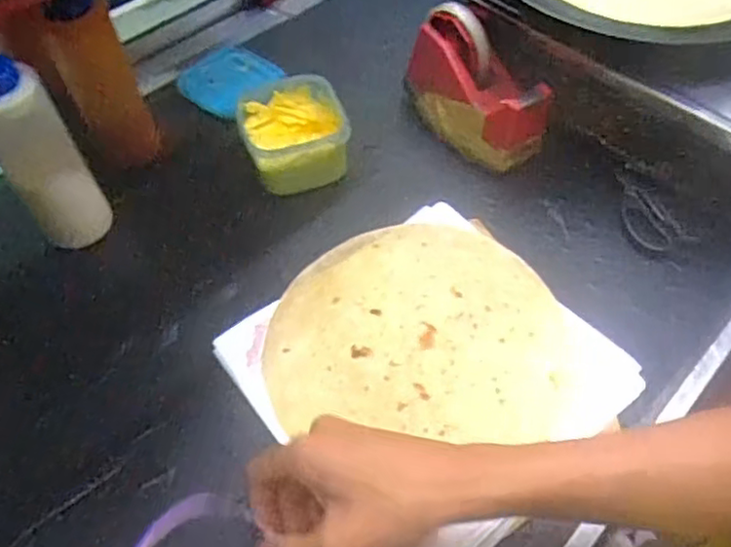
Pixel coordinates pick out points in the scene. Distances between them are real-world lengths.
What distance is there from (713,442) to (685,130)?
1.011 ft

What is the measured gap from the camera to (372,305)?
576mm

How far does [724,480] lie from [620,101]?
348 millimetres

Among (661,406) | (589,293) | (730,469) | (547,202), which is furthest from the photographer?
(547,202)

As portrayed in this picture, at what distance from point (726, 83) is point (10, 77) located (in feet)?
1.92

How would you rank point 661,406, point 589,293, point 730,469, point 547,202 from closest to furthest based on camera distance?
point 730,469 < point 661,406 < point 589,293 < point 547,202

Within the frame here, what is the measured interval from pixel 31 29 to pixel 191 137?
176 mm

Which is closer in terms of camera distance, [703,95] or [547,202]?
[703,95]

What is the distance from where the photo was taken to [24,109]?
0.50 metres

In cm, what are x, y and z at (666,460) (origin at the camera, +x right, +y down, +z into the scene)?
(17.7, 11.0, 38.1)

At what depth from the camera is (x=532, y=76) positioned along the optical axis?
616mm

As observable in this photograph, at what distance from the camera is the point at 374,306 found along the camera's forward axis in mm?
575

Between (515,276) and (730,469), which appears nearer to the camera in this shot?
(730,469)

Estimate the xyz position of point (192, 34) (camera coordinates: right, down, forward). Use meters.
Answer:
(-0.218, -0.303, 0.834)

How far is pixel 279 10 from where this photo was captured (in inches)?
34.26

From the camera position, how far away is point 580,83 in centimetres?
58.5

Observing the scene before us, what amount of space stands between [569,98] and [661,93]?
8.0 centimetres

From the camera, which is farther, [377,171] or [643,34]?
[377,171]

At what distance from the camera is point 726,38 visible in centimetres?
53.4

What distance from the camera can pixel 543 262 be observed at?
59.2cm

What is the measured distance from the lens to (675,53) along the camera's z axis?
53.9 cm

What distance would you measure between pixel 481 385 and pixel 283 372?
16.2 cm

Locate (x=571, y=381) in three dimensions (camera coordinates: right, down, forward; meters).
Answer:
(0.165, 0.086, 0.519)
